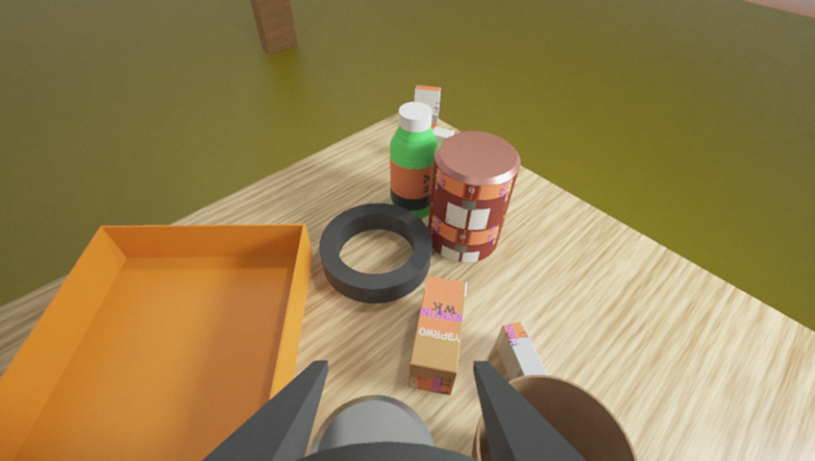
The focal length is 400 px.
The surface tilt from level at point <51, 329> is 90 deg.
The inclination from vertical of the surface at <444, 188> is 0 deg.
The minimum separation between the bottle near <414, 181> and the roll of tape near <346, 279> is 0.6 cm.
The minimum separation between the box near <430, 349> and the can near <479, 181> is 5.1 cm.
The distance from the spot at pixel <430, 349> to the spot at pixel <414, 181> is 17.3 cm.
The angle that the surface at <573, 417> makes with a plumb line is 6 deg.
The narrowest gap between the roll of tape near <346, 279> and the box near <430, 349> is 1.7 cm.
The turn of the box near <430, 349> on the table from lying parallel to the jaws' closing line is 79 deg.
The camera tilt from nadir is 42 deg.
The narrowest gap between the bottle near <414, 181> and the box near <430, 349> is 10.7 cm.
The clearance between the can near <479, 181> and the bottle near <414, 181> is 1.1 cm.
